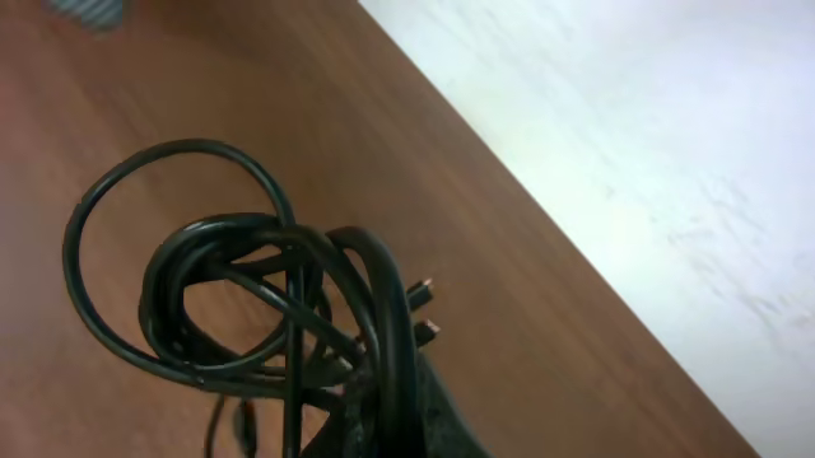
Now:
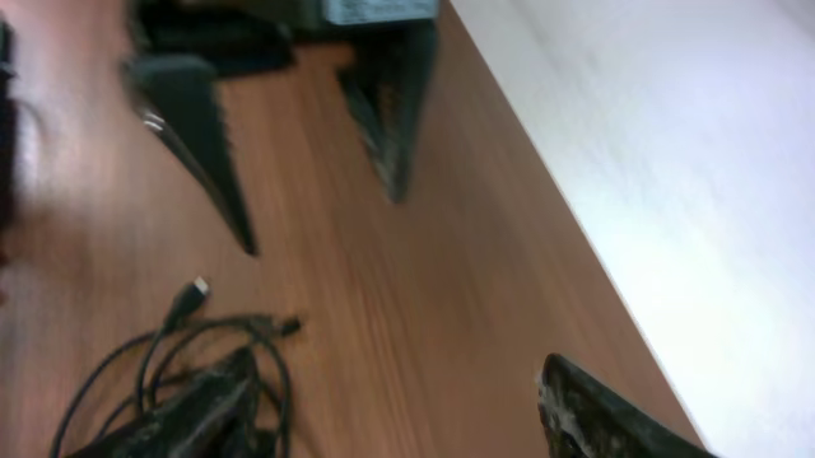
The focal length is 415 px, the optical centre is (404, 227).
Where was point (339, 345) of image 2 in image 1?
[198, 323]
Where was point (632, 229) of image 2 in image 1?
[498, 92]
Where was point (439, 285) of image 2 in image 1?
[305, 216]
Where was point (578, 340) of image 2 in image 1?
[471, 224]
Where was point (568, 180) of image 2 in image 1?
[425, 56]
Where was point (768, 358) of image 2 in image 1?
[641, 184]
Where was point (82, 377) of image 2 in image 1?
out of view
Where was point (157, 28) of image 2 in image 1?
moved
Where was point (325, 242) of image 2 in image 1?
[146, 212]
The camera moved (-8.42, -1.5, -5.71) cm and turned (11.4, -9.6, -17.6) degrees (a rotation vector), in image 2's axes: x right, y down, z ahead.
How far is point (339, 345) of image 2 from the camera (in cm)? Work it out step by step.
Match in image 1: (198, 323)
Lens distortion: small
With the camera's turn undone = (198, 323) rotated by (-11.4, 9.6, 17.6) degrees = (239, 347)
Parallax in x = 239 - 339 = -100 px
Pixels from centre = 239 - 404 = -165 px
Depth = (focal length × move right - pixels from centre × move ahead) / parallax = (415 × (-8.42) - (-165) × (-5.71)) / (-100) = (-3494.3 - 942.15) / (-100) = -4436.45 / (-100) = 44.4 cm
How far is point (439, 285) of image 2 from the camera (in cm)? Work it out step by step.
Match in image 1: (305, 216)
Lens distortion: small
With the camera's turn undone = (305, 216) rotated by (-11.4, 9.6, 17.6) degrees = (370, 279)
Parallax in x = 370 - 439 = -69 px
Pixels from centre = 370 - 404 = -34 px
Depth = (focal length × move right - pixels from centre × move ahead) / parallax = (415 × (-8.42) - (-34) × (-5.71)) / (-69) = (-3494.3 - 194.14) / (-69) = -3688.44 / (-69) = 53.5 cm
